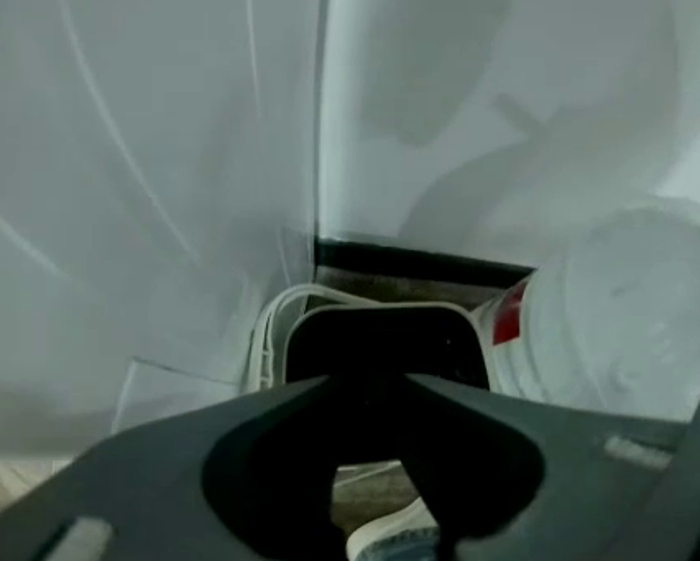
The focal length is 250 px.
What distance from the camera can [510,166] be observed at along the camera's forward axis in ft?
0.84

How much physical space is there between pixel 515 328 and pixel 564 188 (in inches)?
8.54

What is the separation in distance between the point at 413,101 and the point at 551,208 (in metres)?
0.28

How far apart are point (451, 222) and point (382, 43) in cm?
27.6

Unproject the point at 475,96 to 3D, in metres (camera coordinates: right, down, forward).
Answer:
(0.126, -0.184, 0.191)

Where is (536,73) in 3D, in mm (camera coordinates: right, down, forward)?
(180, -197, 152)

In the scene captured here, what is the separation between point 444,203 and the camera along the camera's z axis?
333 millimetres

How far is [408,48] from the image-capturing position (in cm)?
16.2

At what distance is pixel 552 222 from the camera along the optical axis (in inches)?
12.99

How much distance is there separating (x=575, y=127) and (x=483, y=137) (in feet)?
0.38

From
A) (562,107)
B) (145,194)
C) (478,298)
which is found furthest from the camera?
(478,298)

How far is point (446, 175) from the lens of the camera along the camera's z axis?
28.8 cm

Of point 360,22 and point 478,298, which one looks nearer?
point 360,22

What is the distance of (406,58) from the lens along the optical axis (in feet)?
0.56

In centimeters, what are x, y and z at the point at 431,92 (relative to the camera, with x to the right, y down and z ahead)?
(8.0, -18.5, 19.7)

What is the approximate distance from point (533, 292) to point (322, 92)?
317mm

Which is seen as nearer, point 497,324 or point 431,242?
point 497,324

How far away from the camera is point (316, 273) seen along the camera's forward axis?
514 millimetres

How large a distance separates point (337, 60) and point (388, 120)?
0.273 ft

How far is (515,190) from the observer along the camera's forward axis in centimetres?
28.9

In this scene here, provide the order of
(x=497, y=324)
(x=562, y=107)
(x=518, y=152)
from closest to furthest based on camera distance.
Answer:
(x=562, y=107) → (x=518, y=152) → (x=497, y=324)

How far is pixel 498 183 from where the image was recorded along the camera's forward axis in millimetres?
284

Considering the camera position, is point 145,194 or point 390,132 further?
point 390,132
